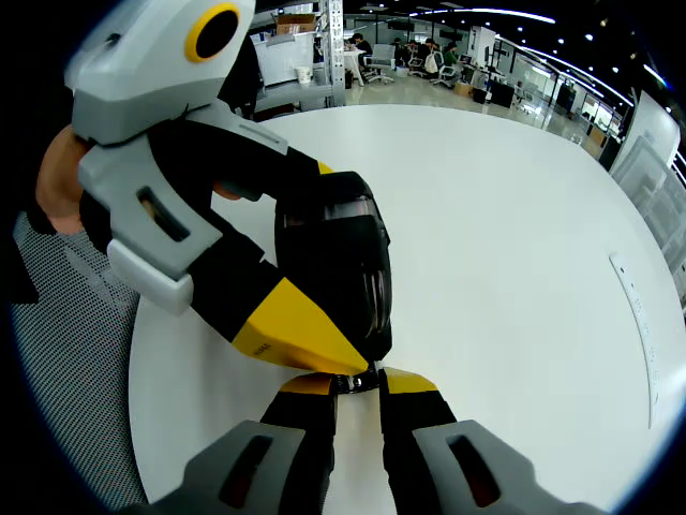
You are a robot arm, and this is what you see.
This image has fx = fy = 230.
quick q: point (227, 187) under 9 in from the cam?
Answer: Yes.
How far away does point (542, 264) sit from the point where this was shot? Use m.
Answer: 0.161 m.
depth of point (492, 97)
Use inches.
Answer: 106.5 in.
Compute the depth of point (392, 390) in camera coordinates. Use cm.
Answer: 8.4 cm.
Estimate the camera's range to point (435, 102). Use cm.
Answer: 253.1 cm.
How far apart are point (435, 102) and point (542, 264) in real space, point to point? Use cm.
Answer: 350.3 cm.
